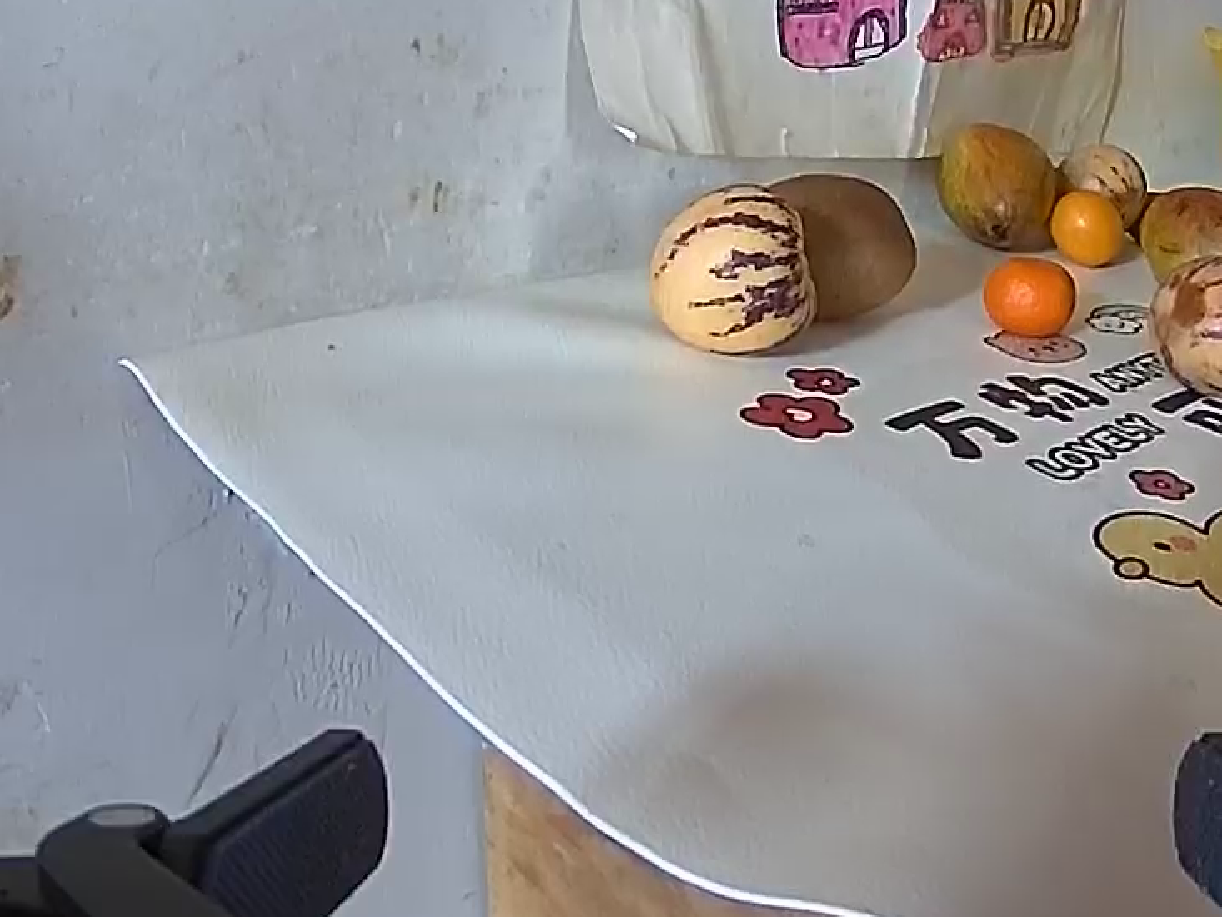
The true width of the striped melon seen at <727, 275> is 48 millimetres.
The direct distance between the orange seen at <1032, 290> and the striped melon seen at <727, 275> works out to 127 millimetres.
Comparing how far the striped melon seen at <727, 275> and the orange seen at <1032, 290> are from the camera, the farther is the orange.
